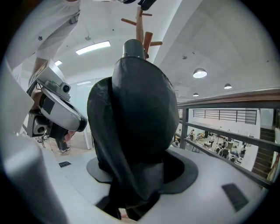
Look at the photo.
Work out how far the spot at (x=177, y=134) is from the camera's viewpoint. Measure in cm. approx. 80.3 cm
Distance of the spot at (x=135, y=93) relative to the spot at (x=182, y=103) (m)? approx. 0.801 m
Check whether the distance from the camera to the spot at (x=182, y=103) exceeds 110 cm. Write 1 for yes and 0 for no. 0
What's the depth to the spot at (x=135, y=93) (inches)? approx. 2.7 in
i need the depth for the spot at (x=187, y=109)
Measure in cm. approx. 64.3 cm
